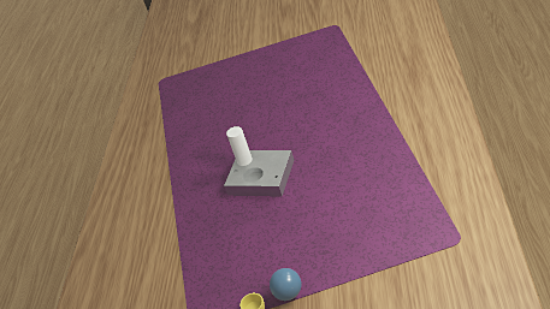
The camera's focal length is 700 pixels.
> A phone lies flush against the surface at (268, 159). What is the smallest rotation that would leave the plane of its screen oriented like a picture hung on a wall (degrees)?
90
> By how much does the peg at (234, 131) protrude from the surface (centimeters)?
6.7
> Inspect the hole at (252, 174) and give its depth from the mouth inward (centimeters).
1.1
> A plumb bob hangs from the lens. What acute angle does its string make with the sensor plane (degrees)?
40
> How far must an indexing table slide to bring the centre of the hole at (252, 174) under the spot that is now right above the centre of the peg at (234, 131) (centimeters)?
4.4
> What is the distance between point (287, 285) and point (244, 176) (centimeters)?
27.4
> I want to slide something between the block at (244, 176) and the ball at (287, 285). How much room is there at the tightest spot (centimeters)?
17.8
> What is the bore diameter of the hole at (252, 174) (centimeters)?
3.6
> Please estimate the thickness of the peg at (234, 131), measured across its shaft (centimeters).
2.7
